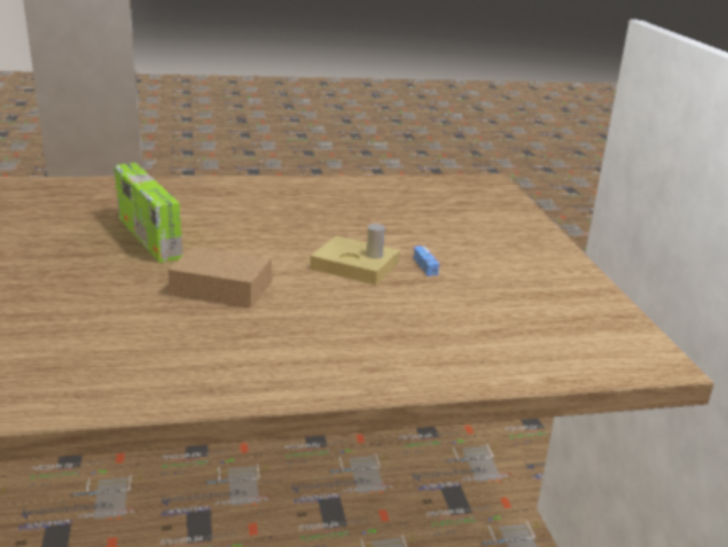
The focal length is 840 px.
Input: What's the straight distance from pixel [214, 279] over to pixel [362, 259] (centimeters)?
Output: 19.1 cm
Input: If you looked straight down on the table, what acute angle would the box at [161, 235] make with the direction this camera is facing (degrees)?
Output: 33°
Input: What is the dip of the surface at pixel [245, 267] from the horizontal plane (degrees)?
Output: 0°
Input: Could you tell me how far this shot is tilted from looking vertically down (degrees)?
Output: 65°
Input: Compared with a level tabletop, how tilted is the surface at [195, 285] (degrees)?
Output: 90°
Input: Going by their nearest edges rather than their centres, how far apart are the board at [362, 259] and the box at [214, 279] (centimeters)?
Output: 6.0 cm
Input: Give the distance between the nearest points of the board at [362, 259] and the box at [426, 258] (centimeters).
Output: 2.4 cm
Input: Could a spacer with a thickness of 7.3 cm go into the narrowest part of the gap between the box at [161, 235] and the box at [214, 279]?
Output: No
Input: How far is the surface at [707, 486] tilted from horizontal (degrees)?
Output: 90°
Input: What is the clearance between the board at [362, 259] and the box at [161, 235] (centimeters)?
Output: 15.9 cm
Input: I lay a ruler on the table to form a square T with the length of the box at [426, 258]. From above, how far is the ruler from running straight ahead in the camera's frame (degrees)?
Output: 74°
